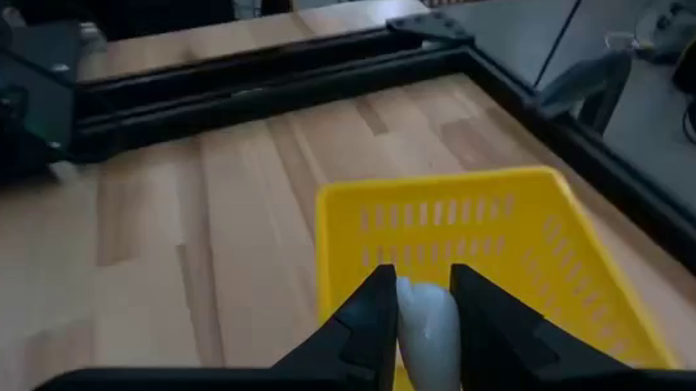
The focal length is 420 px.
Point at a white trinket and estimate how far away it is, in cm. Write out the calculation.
Location: (430, 345)
Endpoints: (401, 354), (460, 352)
Size in the image = sqrt((460 - 401)**2 + (354 - 352)**2) = 59 px
Real size ~ 1.3 cm
Depth = focal length * real size / size in the image = 420 * 1.3 / 59 = 9.3 cm
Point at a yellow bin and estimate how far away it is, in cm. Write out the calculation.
Location: (583, 298)
Endpoints: (317, 227), (617, 270)
Size in the image = sqrt((617 - 317)**2 + (270 - 227)**2) = 303 px
Real size ~ 11.7 cm
Depth = focal length * real size / size in the image = 420 * 11.7 / 303 = 16.2 cm
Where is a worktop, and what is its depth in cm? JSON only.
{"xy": [208, 247], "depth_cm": 23.6}
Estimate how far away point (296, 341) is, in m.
0.198
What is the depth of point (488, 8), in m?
2.476
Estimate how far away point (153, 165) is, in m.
0.283
